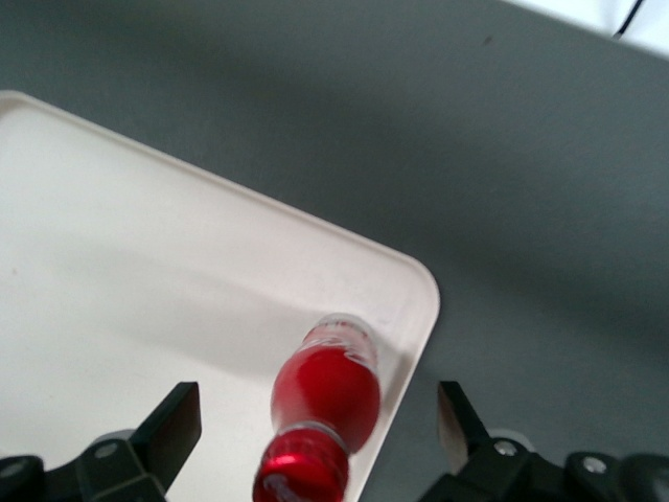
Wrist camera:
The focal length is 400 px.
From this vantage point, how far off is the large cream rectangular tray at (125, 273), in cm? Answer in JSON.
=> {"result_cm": 29.9}
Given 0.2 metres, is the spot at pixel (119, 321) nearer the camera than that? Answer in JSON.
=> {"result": false}
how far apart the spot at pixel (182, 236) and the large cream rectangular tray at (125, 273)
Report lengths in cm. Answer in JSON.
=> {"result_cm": 5.1}
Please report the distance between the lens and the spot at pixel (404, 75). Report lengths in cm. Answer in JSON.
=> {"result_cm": 29.7}
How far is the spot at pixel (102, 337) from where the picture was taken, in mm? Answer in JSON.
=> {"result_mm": 299}
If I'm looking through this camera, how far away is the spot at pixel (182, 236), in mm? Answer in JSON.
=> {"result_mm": 299}
